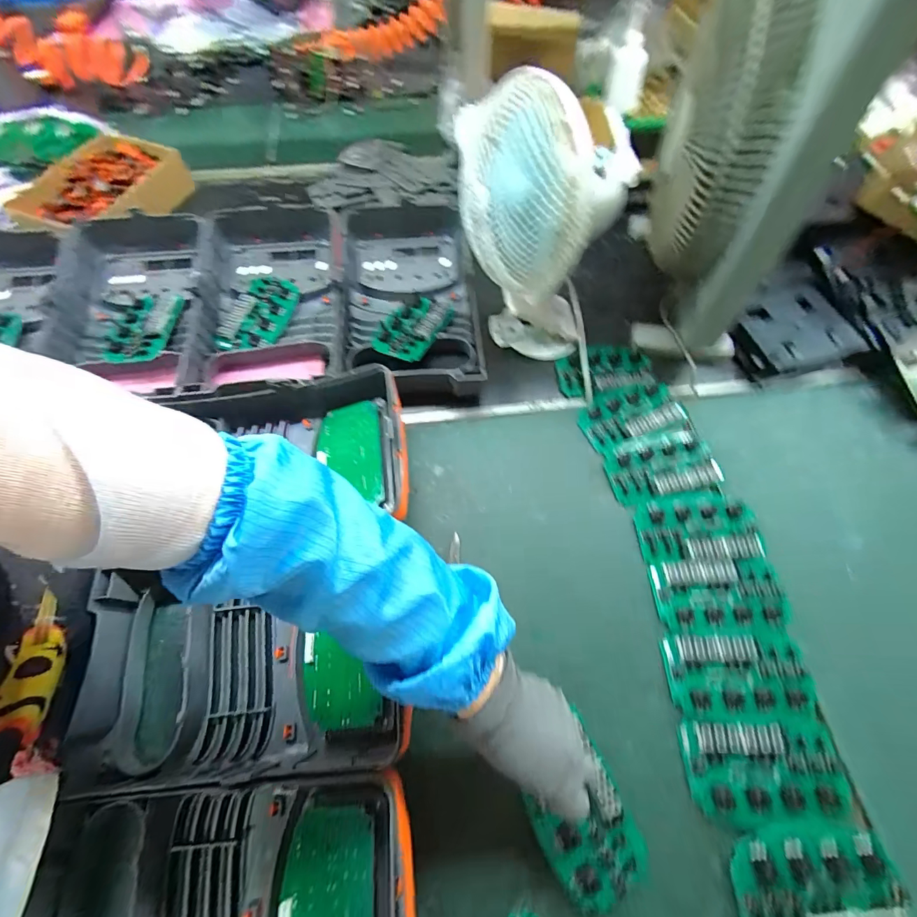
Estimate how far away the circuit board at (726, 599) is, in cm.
46.4
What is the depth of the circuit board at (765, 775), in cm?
39.1
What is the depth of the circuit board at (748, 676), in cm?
42.8
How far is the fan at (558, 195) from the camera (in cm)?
52.6
